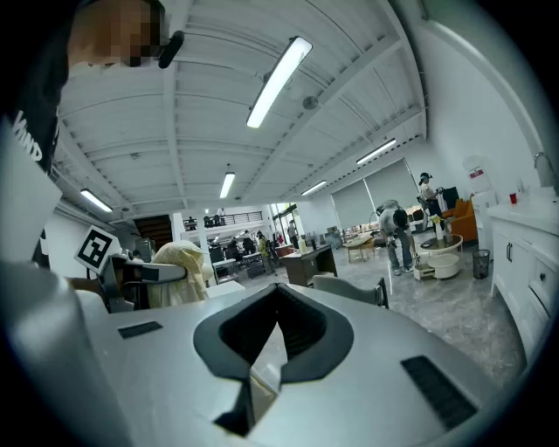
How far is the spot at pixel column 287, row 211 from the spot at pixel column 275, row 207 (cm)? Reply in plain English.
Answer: Going straight from the spot at pixel column 287, row 211 to the spot at pixel column 275, row 207 covers 49.2 cm.
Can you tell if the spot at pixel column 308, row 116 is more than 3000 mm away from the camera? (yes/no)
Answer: no
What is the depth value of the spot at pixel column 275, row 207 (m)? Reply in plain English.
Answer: The spot at pixel column 275, row 207 has a depth from the camera of 4.921 m.
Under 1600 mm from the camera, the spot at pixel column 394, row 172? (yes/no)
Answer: no
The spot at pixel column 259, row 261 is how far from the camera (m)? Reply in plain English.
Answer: From the viewpoint of this photo, the spot at pixel column 259, row 261 is 4.566 m away.
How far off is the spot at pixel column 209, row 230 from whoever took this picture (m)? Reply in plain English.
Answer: In this image, the depth of the spot at pixel column 209, row 230 is roughly 4.261 m.
